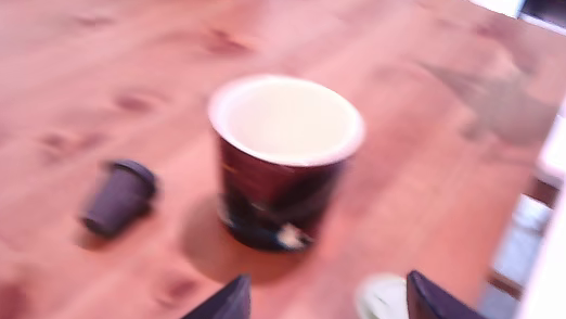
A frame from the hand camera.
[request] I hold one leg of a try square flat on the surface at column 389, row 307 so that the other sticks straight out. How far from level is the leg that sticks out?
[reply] 85°
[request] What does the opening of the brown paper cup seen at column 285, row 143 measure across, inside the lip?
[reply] 3 inches
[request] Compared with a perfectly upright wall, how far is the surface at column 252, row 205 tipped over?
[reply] 5°
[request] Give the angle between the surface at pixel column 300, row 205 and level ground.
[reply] 85°
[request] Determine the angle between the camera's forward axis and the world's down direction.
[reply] 51°
